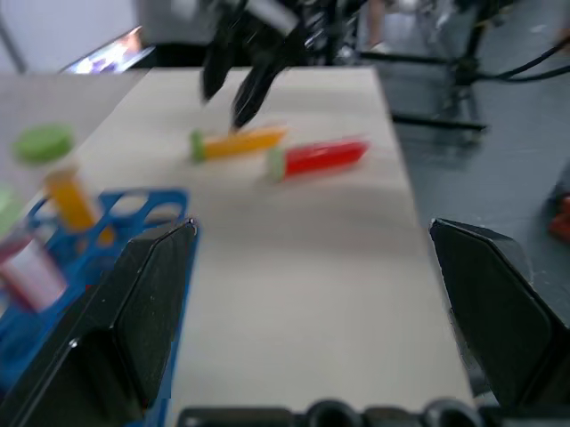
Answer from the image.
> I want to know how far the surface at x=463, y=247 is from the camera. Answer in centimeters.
~8.5 centimeters
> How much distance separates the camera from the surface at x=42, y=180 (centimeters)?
~24.2 centimeters
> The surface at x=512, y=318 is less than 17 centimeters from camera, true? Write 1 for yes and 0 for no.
1
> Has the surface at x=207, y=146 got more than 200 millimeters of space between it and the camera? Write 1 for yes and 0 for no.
1
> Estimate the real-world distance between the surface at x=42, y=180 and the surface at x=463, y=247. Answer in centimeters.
~26.5 centimeters
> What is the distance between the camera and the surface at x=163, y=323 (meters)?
~0.076 meters
